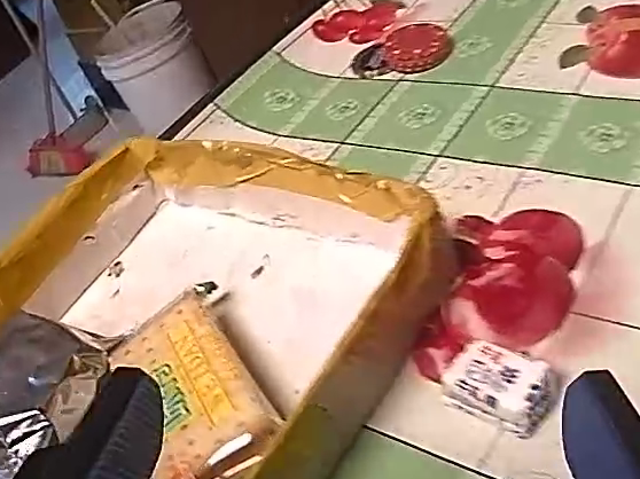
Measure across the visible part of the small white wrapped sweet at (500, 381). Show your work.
True size ≈ 2.2 cm
Edges: (484, 418), (514, 352)
Apparent size = √((514 - 484)² + (418 - 352)²) = 72 px
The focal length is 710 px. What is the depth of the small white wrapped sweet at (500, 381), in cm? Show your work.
Depth = focal length × true size / apparent size = 710 × 2.2 / 72 = 21.7 cm
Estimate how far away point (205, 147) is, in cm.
31.8
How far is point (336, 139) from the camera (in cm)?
36.9
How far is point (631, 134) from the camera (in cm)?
29.3
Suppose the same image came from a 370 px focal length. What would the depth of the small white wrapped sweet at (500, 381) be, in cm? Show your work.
Depth = focal length × true size / apparent size = 370 × 2.2 / 72 = 11.3 cm
